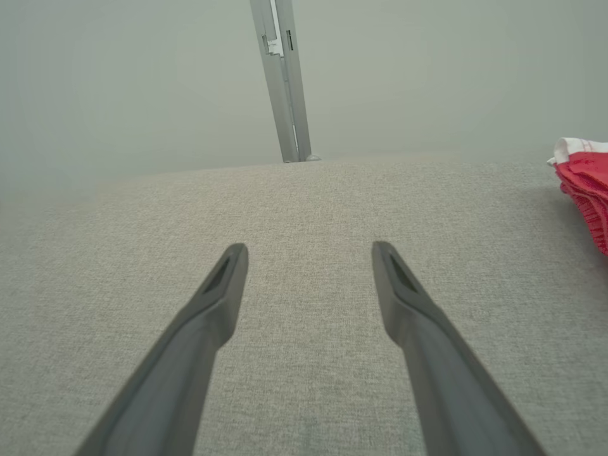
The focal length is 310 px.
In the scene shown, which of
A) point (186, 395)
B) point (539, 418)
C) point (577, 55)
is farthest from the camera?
point (577, 55)

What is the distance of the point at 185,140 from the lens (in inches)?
27.26

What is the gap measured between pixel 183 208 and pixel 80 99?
564 millimetres

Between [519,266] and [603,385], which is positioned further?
[519,266]

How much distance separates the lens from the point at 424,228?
0.836ft

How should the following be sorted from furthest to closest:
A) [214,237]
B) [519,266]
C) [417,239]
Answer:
1. [214,237]
2. [417,239]
3. [519,266]

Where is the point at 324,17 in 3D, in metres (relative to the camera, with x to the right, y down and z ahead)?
(0.036, -0.367, 0.539)

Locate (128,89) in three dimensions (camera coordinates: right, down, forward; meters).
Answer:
(-0.372, -0.293, 0.646)

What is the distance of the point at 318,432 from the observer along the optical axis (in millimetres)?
151

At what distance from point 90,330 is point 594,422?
0.962 ft

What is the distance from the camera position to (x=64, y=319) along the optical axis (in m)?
0.224

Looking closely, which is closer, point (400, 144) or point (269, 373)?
point (269, 373)

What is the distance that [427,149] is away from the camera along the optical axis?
641 millimetres

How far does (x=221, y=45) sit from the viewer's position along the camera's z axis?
57.9cm

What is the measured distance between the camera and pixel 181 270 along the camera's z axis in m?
0.249

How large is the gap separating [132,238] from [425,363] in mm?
297

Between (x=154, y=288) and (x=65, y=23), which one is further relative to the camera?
(x=65, y=23)

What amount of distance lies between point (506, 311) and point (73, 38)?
2.744 feet

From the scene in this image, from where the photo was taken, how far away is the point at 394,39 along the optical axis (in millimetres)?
543

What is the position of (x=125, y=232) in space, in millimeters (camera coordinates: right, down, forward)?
(-178, 5, 306)

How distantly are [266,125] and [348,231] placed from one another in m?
0.462

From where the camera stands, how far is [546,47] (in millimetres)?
515

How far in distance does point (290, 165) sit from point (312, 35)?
30.7 cm
